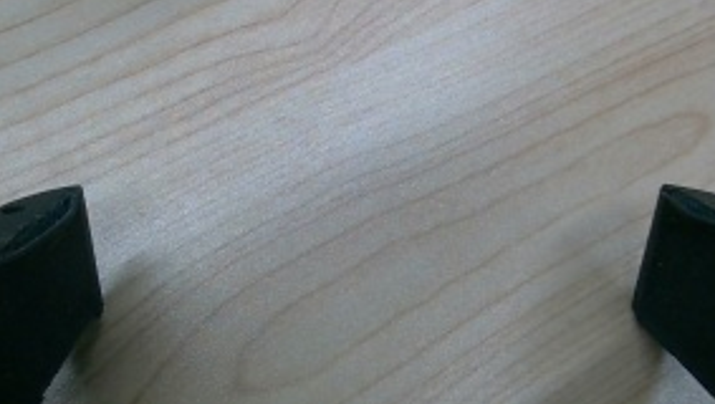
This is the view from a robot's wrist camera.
I need to know if point 322,155 is closer than 70 mm to the camera. Return a boolean.
false
How far does point 246,258 lie from the point of view of this shot, in millimetres? Number only.
99
What's the depth to point 39,175, in millimetres? Number only.
103
Depth of point 294,122 from the viewer, in millimetres? Number only.
111
Find the depth of point 248,190. Report lengths in millimetres. Number only.
104
depth from camera for point 587,236
Report lengths in millimetres. Number only.
105
